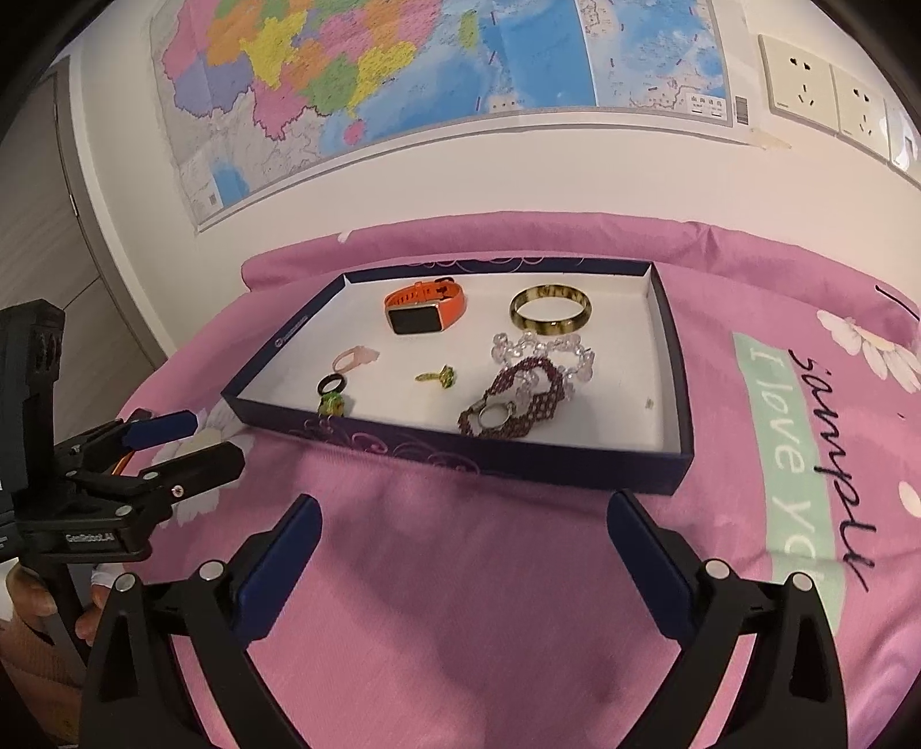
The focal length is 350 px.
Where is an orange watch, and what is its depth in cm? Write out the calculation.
Pixel: (426, 305)
Endpoints: (385, 313), (465, 300)
Span in pixels = √((465 - 385)² + (313 - 300)²) = 81 px
Real span ≈ 6.3 cm
Distance from the camera = focal length · real span / span in pixels = 350 · 6.3 / 81 = 27.2 cm
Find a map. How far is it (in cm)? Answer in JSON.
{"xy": [241, 139], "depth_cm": 36.0}
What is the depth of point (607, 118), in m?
0.230
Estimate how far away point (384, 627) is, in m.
0.122
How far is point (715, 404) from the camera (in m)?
0.166
